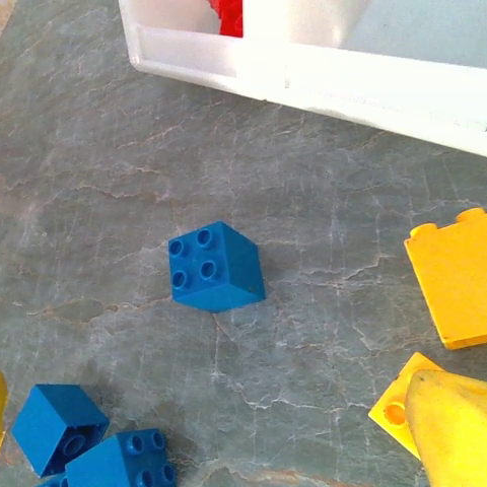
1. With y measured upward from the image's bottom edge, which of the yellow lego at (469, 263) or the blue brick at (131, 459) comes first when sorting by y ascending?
the blue brick
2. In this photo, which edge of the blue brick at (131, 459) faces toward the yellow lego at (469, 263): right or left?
right
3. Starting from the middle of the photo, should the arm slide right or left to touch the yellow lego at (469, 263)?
right
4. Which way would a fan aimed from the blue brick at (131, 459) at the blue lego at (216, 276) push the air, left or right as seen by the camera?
right
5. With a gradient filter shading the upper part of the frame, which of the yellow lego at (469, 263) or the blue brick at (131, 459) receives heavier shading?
the yellow lego
